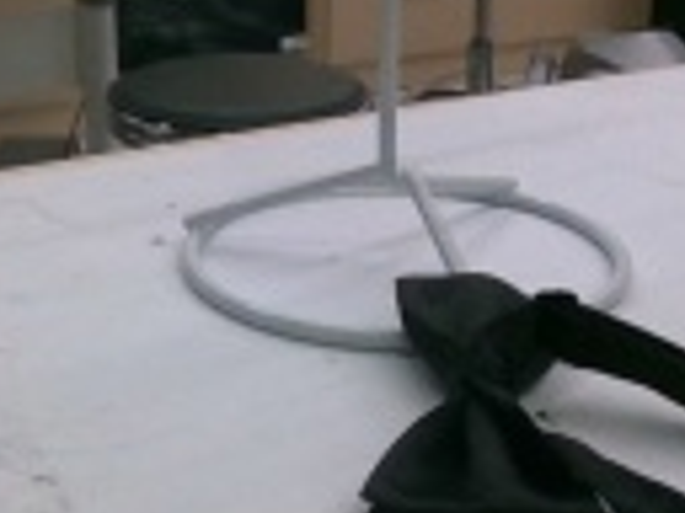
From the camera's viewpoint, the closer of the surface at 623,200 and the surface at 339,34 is the surface at 623,200.
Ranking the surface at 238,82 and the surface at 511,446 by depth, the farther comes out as the surface at 238,82.
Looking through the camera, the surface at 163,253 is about 37.0 cm away.
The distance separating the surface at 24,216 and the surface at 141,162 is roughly 7.0 cm.
